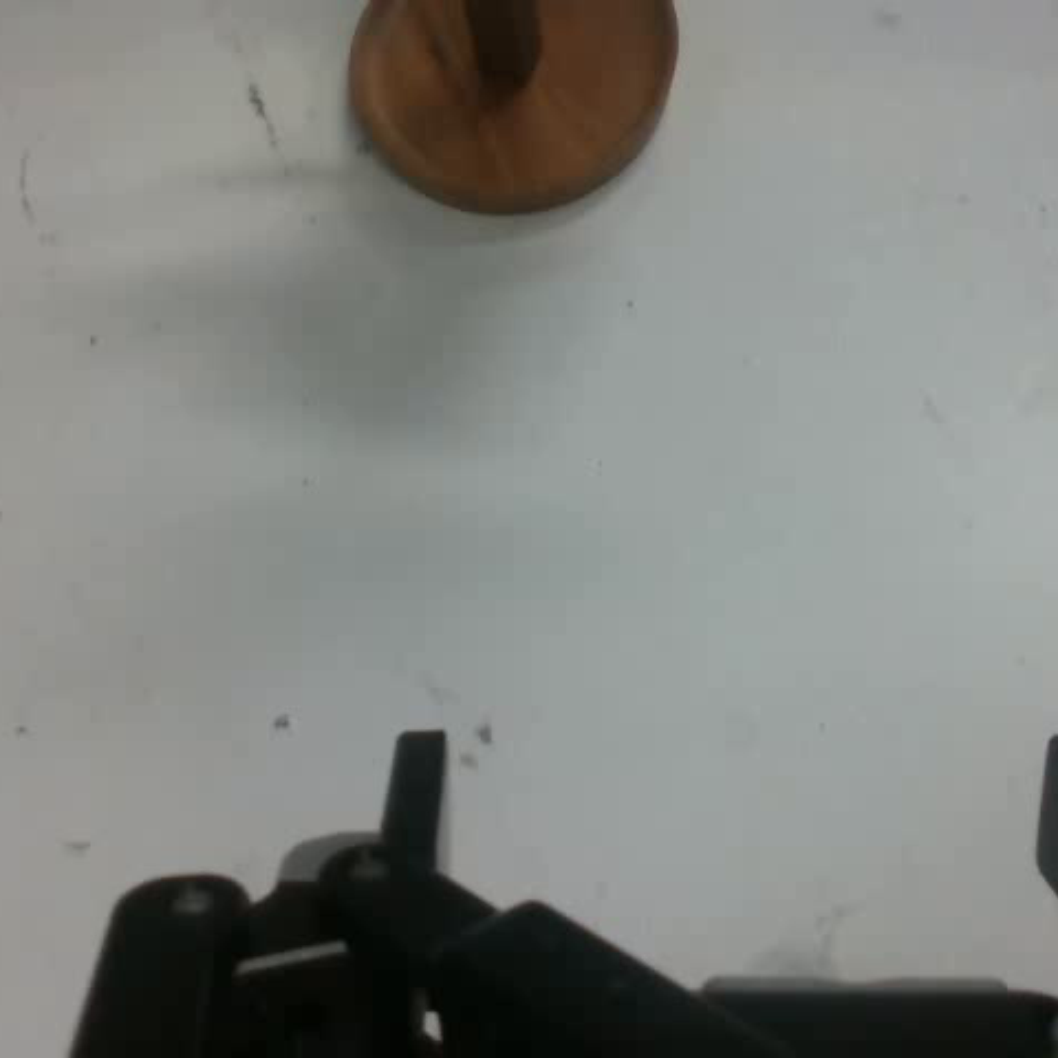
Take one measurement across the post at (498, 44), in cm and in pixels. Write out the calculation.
Physical size ≈ 2.9 cm
Opposite edges: (474, 44), (541, 44)
Size in the image = 541 − 474 = 67 px
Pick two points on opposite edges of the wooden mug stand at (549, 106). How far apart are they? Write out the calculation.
Physical size ≈ 13.7 cm
Opposite edges: (355, 106), (662, 106)
Size in the image = 662 − 355 = 307 px
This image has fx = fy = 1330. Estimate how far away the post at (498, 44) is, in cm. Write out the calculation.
Distance from the camera = focal length × physical size / size in the image = 1330 × 2.9 / 67 = 57.6 cm
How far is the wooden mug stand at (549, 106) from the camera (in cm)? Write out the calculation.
Distance from the camera = focal length × physical size / size in the image = 1330 × 13.7 / 307 = 59.4 cm
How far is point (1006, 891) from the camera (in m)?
0.469
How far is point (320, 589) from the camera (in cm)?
54.5
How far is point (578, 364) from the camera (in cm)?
56.4
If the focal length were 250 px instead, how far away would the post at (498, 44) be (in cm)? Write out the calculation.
Distance from the camera = focal length × physical size / size in the image = 250 × 2.9 / 67 = 10.8 cm
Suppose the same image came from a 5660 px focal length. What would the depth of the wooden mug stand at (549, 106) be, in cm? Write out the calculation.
Distance from the camera = focal length × physical size / size in the image = 5660 × 13.7 / 307 = 252.6 cm
